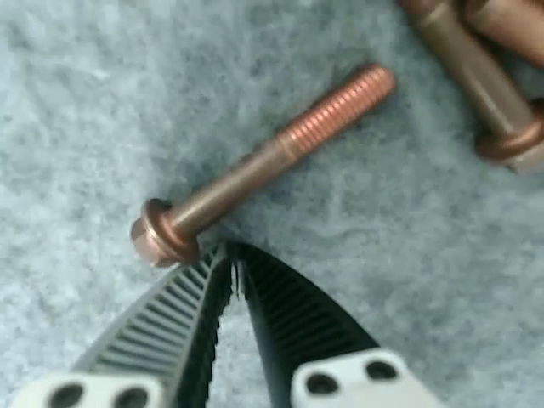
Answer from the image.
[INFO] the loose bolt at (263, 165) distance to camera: 0.103 metres
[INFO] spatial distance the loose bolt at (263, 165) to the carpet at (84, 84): 0.051 metres
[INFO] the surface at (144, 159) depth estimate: 0.109 metres
